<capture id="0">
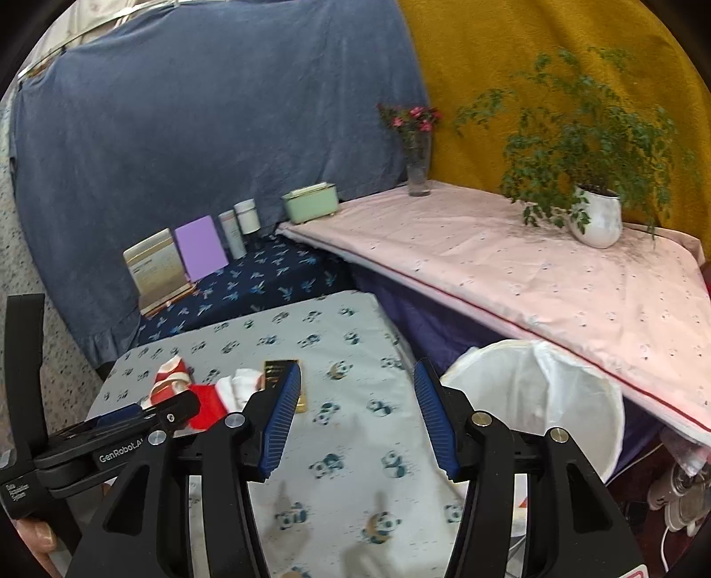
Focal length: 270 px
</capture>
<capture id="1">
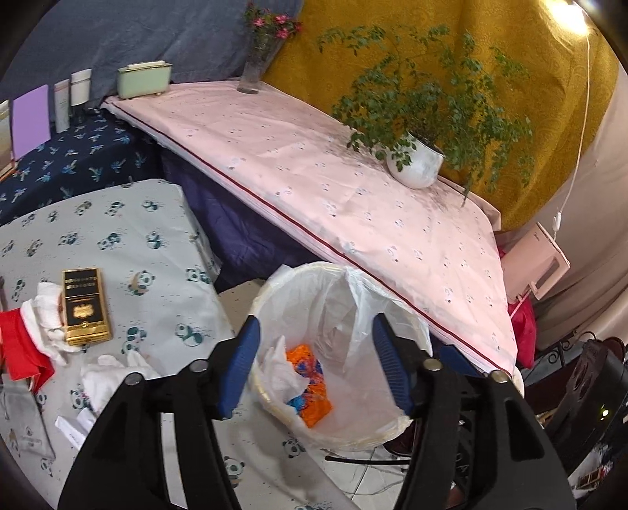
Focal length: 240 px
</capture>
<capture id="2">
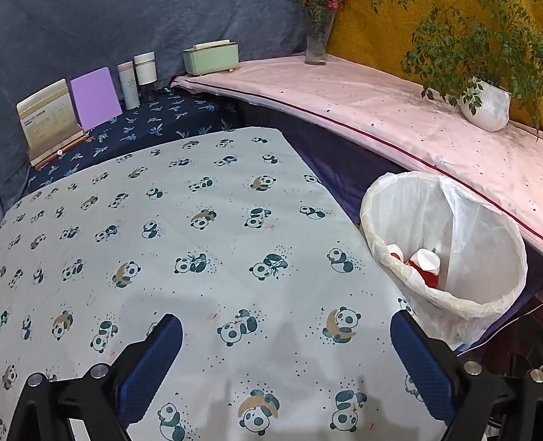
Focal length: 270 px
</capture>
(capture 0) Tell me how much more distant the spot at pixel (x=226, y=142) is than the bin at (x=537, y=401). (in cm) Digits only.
48.8
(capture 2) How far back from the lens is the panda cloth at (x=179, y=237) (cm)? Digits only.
30.0
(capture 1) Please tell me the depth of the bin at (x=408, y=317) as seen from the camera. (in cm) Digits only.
33.2
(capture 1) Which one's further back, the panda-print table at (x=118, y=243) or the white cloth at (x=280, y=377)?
white cloth
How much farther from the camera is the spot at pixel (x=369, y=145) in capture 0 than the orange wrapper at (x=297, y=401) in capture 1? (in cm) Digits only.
71.1
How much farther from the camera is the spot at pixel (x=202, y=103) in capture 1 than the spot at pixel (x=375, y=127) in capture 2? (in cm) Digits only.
15.4
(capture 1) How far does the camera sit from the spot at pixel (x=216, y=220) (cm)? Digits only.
68.6
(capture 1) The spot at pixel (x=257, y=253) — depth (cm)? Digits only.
70.3
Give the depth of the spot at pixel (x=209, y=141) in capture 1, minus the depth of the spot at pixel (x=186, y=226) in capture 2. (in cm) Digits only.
9.4
